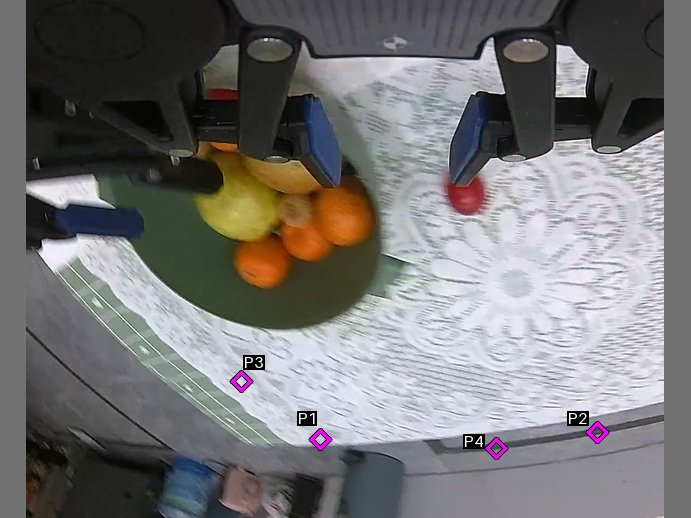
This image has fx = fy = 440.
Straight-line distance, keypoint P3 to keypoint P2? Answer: 1.304 m
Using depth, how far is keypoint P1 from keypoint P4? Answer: 1.068 m
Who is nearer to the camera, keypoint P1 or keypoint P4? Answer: keypoint P1
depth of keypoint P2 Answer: 1.260 m
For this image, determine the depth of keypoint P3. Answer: 0.584 m
